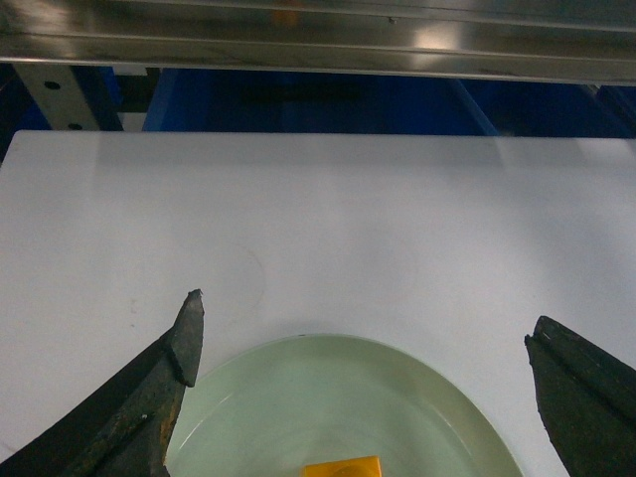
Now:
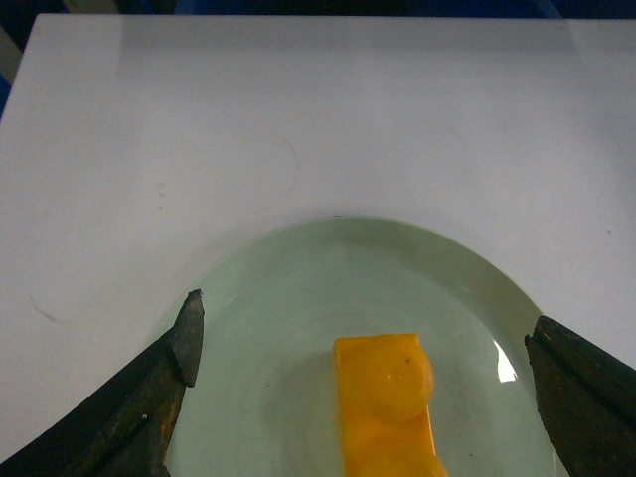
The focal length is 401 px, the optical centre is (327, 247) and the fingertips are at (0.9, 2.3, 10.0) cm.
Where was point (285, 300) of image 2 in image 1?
[254, 419]
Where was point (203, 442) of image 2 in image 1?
out of view
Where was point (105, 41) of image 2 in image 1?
[81, 156]
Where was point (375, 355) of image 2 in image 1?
out of view
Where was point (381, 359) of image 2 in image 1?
out of view
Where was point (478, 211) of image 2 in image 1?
[430, 320]
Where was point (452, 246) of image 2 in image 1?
[409, 363]
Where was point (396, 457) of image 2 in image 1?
out of view
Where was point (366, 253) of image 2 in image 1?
[330, 370]
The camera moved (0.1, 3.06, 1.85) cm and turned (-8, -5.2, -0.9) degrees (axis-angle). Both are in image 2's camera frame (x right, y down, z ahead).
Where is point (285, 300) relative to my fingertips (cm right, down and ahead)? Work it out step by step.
In image 1: (254, 419)
Lens distortion: small
Without the rotation = (254, 419) rotated by (8, 5.2, 0.9) degrees = (292, 354)
Parallax in y = 354 - 300 = 54 px
Pixels from centre = 354 - 247 = 107 px
Depth = (focal length * move down - pixels from centre * move ahead) / parallax = (401 * 3.06 - 107 * 1.85) / 54 = (1227.06 - 197.95) / 54 = 1029.11 / 54 = 19.1 cm
Right of the camera = (x - centre x) * depth / focal length = (285 - 327) * 19.1 / 401 = -2.0 cm
Down from the camera = (y - centre y) * depth / focal length = (300 - 247) * 19.1 / 401 = 2.5 cm
Offset = (right, down, depth) - fingertips = (-2.0, 2.5, 19.1) - (0.9, 2.3, 10.0) = (-2.9, 0.2, 9.1) cm
Between the fingers? no
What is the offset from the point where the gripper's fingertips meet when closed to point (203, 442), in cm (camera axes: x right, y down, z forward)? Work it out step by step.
In image 1: out of view, so can't triangulate
Depth by eye: about 16.1 cm
Right of the camera: about -5.0 cm
Down from the camera: about 8.0 cm
Offset = (right, down, depth) - fingertips = (-5.0, 8.0, 16.1) - (0.9, 2.3, 10.0) = (-5.9, 5.7, 6.1) cm
Between the fingers? no
